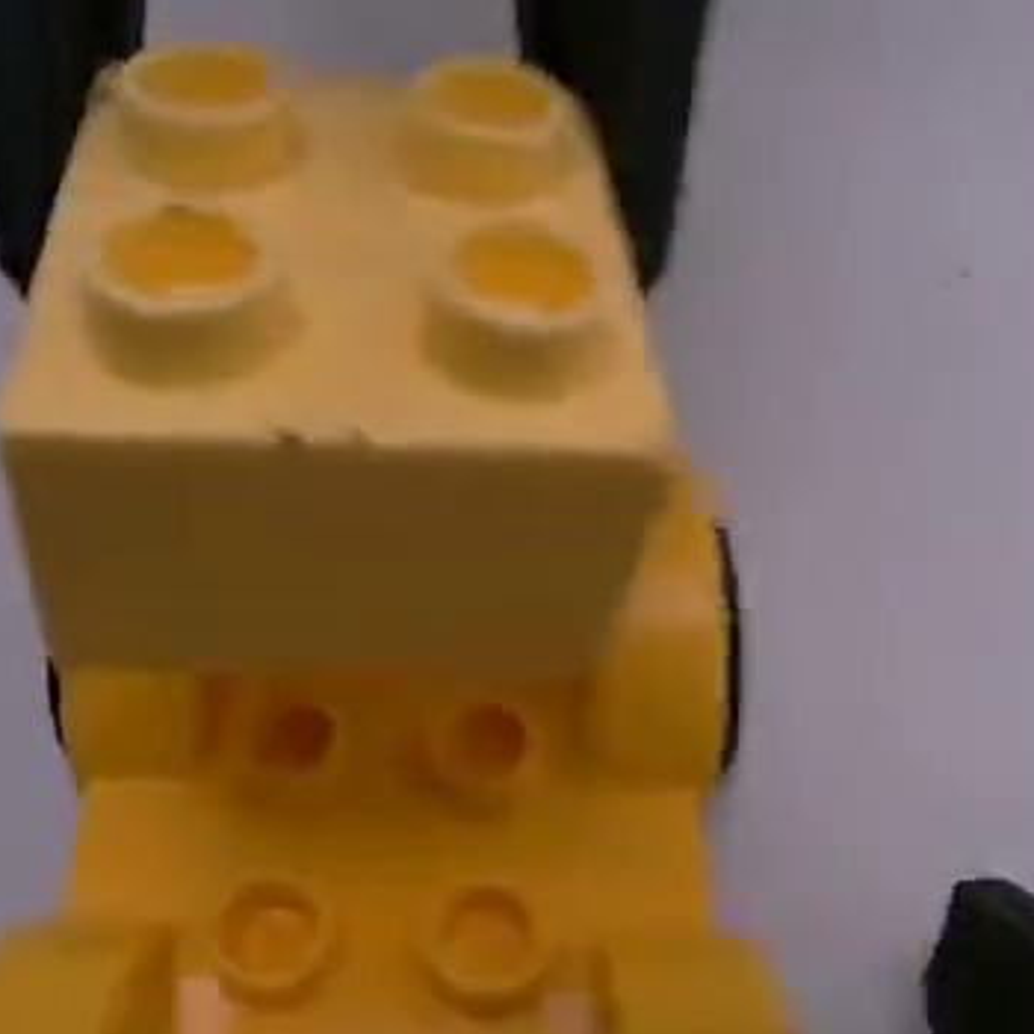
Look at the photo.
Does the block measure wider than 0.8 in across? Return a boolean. true
